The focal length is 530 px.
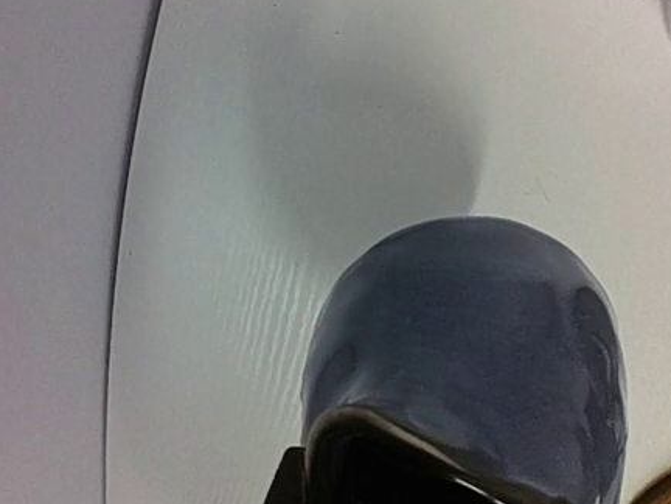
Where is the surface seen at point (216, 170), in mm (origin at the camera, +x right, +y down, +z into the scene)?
(-53, -36, 228)

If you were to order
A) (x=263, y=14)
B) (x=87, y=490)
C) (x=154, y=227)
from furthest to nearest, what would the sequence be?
(x=87, y=490) → (x=154, y=227) → (x=263, y=14)

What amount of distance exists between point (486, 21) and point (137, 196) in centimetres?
17.8

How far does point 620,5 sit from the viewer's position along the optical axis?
8.18 inches

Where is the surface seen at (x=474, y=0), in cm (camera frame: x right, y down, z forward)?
(6.2, -10.9, 20.9)

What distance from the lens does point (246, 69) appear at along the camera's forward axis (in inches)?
8.54

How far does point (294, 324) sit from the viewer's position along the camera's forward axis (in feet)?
0.809

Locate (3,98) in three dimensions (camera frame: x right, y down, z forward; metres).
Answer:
(-0.163, -0.071, 0.216)

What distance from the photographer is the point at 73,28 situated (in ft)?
0.683

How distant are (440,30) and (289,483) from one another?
0.195 m

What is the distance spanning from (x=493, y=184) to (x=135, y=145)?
0.536 ft

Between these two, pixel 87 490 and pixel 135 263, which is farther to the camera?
pixel 87 490

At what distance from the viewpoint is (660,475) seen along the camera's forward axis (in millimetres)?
277

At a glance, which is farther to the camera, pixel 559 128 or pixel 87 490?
pixel 87 490

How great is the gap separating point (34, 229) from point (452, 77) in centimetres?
21.1

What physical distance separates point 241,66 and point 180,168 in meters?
0.053

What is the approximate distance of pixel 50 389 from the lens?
25.5 cm

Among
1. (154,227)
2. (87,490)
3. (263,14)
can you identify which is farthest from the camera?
(87,490)

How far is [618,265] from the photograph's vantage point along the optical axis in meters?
0.240

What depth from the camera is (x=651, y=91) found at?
218 millimetres

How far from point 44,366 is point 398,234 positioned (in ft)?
0.649

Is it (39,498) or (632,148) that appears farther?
(39,498)

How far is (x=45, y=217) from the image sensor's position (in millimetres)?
231
